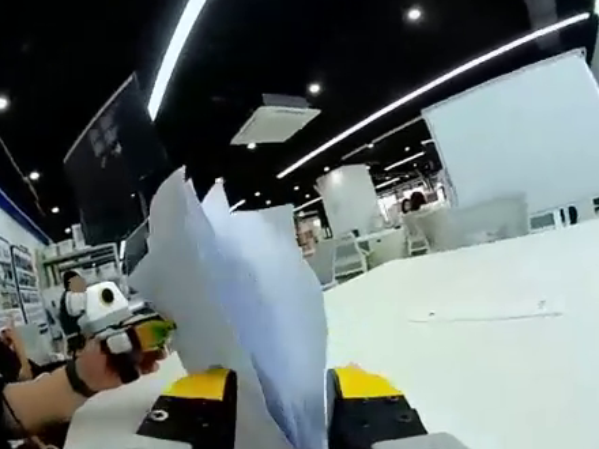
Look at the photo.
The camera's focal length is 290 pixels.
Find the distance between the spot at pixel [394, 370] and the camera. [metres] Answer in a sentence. It's 0.31 m away.
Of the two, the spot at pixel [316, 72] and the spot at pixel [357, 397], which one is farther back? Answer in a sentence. It's the spot at pixel [316, 72].
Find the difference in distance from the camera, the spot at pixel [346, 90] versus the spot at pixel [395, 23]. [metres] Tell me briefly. 1.25 m more distance.
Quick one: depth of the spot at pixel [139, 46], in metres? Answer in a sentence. The depth is 1.89 m.
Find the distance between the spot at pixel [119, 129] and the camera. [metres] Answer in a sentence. It's roughly 0.79 m from the lens.
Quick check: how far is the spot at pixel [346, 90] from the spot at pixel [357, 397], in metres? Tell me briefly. Around 4.21 m.
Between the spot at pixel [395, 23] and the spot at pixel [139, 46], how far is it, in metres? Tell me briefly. Best guess: 2.63 m.
